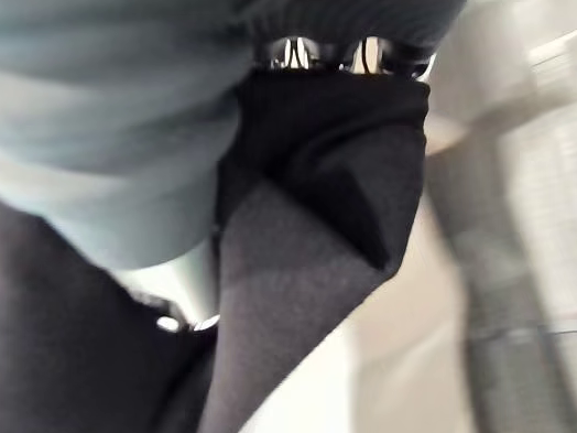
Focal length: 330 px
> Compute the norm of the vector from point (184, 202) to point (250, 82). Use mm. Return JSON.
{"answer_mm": 46}
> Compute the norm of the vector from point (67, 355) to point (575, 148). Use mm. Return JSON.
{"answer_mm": 793}
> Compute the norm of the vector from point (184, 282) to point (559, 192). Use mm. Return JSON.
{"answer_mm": 751}
